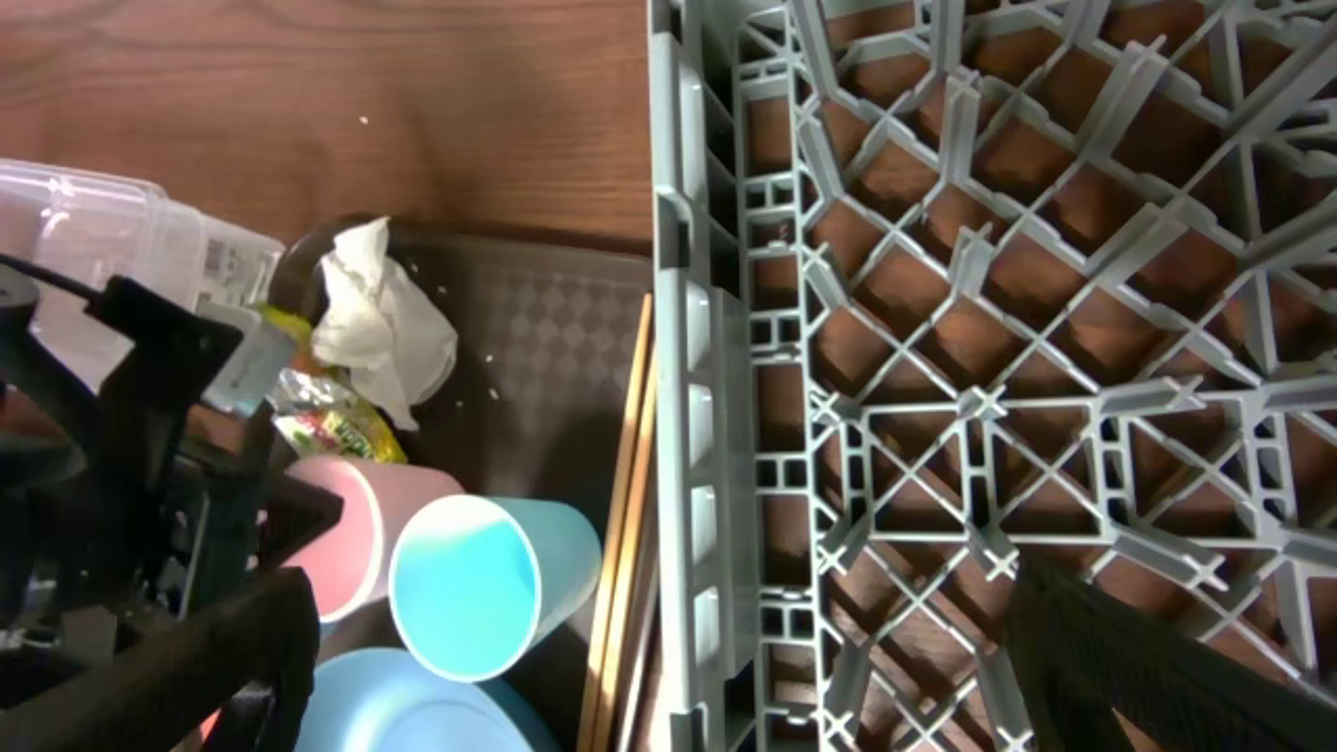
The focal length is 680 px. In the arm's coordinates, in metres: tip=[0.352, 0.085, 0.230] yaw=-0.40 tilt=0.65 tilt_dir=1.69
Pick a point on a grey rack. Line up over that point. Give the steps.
Grey rack: pixel (736, 615)
Spot straight below the gripper: (841, 511)
Offset right in the picture ~ -0.041 m
Offset up in the picture ~ -0.044 m
Picture right, in the arm's axes = (cos(yaw), sin(yaw)) = (cos(-0.40), sin(-0.40)) = (0.921, -0.389)
Picture up, in the arm's axes = (-sin(yaw), cos(yaw)) = (0.389, 0.921)
Move = offset right * picture right + offset up * picture up = -0.041 * (0.921, -0.389) + (-0.044) * (0.389, 0.921) = (-0.055, -0.025) m
Target = tip + move = (0.352, 0.085) + (-0.055, -0.025) = (0.297, 0.060) m
Distance to move = sqrt((-0.055)**2 + (-0.025)**2) = 0.060 m
Already lined up (within 0.02 m)? 0.060 >= 0.02, so no
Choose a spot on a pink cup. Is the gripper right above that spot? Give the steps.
Pink cup: pixel (383, 491)
Spot straight below the gripper: (841, 511)
Offset right in the picture ~ -0.198 m
Offset up in the picture ~ 0.006 m
Picture right, in the arm's axes = (cos(yaw), sin(yaw)) = (cos(-0.40), sin(-0.40)) = (0.921, -0.389)
Picture up, in the arm's axes = (-sin(yaw), cos(yaw)) = (0.389, 0.921)
Move = offset right * picture right + offset up * picture up = -0.198 * (0.921, -0.389) + 0.006 * (0.389, 0.921) = (-0.180, 0.083) m
Target = tip + move = (0.352, 0.085) + (-0.180, 0.083) = (0.172, 0.168) m
Distance to move = sqrt((-0.180)**2 + 0.083**2) = 0.198 m
Lined up (within 0.02 m)? 0.198 >= 0.02, so no
